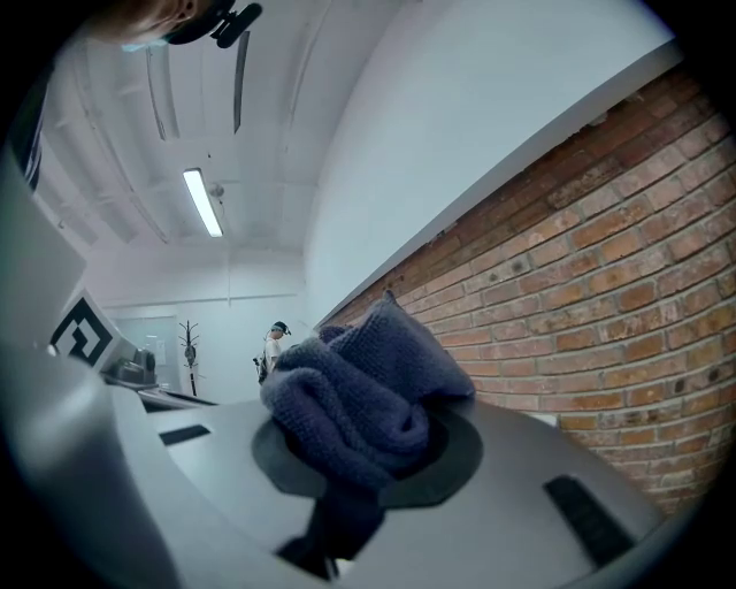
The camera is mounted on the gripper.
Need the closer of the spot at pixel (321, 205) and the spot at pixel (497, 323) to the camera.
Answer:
the spot at pixel (497, 323)
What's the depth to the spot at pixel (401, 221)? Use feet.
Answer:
Close to 2.2ft.
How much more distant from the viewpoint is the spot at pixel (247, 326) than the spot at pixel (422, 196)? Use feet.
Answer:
The spot at pixel (247, 326) is 6.9ft farther back.
